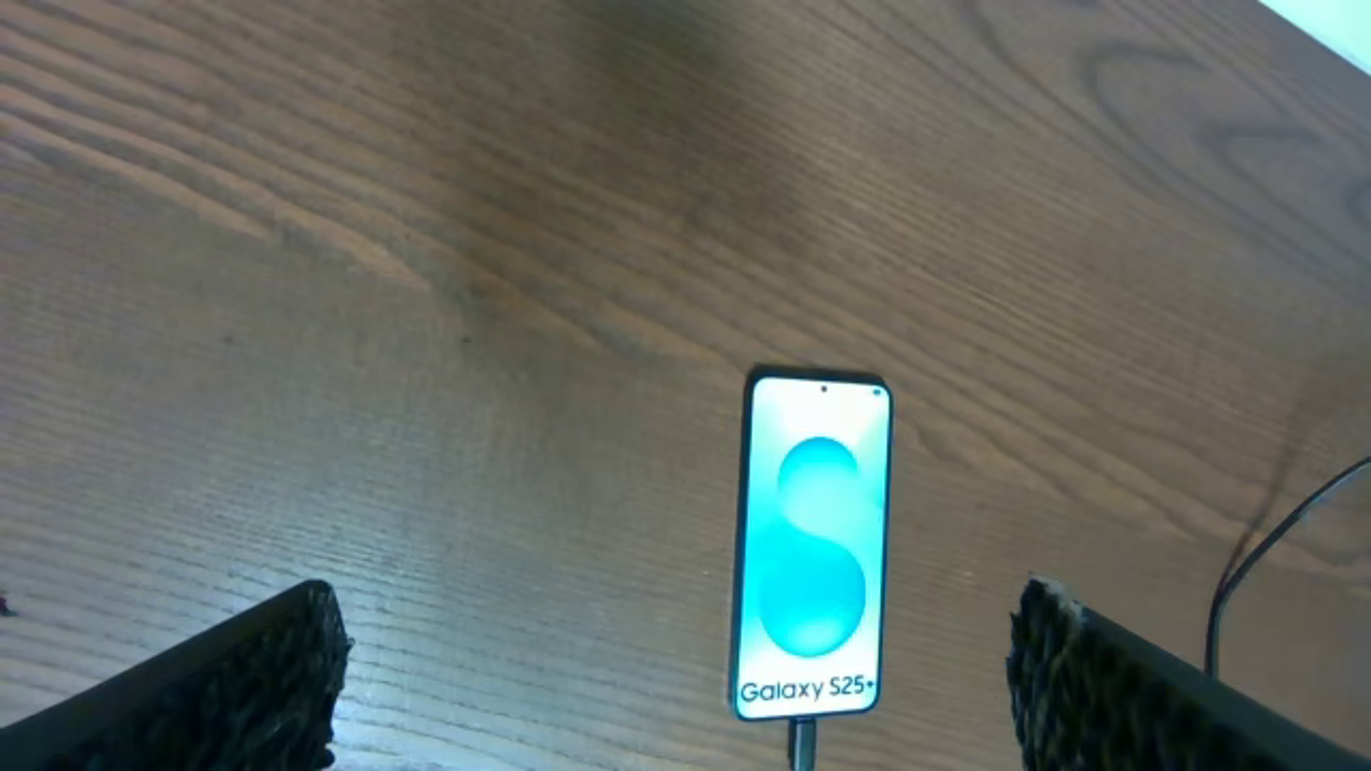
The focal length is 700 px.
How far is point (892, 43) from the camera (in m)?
0.355
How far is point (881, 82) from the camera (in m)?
0.352
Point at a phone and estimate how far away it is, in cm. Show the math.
Pixel: (817, 410)
Endpoints: (802, 717), (820, 370)
Size in pixels = √((820 - 802)² + (717 - 370)²) = 347 px
Real size ≈ 15.9 cm
Depth = focal length × real size / size in pixels = 700 × 15.9 / 347 = 32.1 cm
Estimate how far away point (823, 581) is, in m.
0.321
